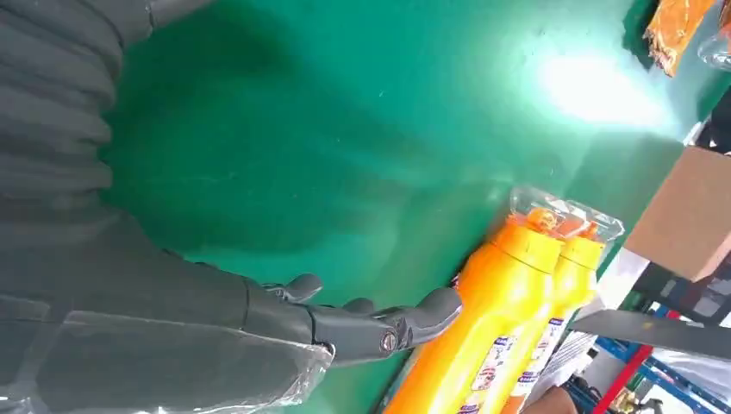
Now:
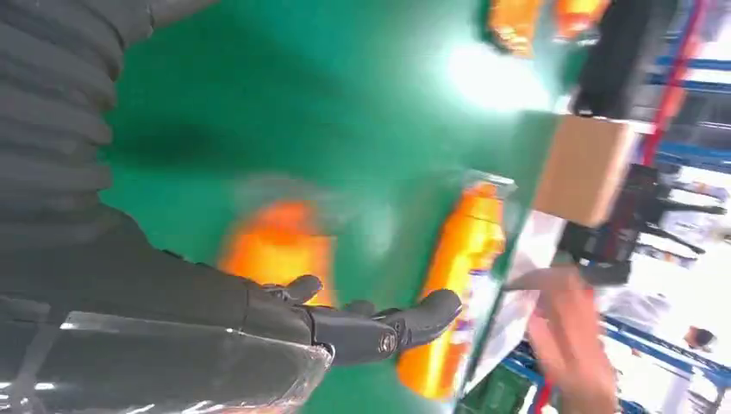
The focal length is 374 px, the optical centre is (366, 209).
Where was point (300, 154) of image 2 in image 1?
[388, 167]
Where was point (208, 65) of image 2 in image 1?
[298, 46]
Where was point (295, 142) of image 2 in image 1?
[385, 152]
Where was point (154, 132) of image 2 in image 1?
[218, 126]
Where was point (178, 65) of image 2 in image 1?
[261, 42]
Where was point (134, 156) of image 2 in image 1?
[189, 154]
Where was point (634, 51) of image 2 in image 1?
out of view
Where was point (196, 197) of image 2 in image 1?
[256, 208]
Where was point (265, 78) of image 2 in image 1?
[365, 70]
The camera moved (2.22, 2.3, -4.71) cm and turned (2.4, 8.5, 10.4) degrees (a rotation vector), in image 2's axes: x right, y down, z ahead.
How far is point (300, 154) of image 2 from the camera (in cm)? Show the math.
Same point in image 1: (388, 167)
Lens distortion: small
Without the rotation = (388, 167) rotated by (-2.4, -8.5, -10.4) degrees = (326, 184)
Parallax in y = 184 - 154 = 30 px
Pixels from centre = 184 - 209 = -25 px
Depth = (focal length * move down - pixels from centre * move ahead) / parallax = (374 * 2.3 - (-25) * (-4.71)) / 30 = (860.2 - 117.75) / 30 = 742.45 / 30 = 24.7 cm
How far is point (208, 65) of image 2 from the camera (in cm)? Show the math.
Same point in image 1: (298, 46)
Lens distortion: small
Without the rotation = (298, 46) rotated by (-2.4, -8.5, -10.4) degrees = (212, 78)
Parallax in y = 78 - 65 = 13 px
Pixels from centre = 78 - 209 = -131 px
Depth = (focal length * move down - pixels from centre * move ahead) / parallax = (374 * 2.3 - (-131) * (-4.71)) / 13 = (860.2 - 617.01) / 13 = 243.19 / 13 = 18.7 cm
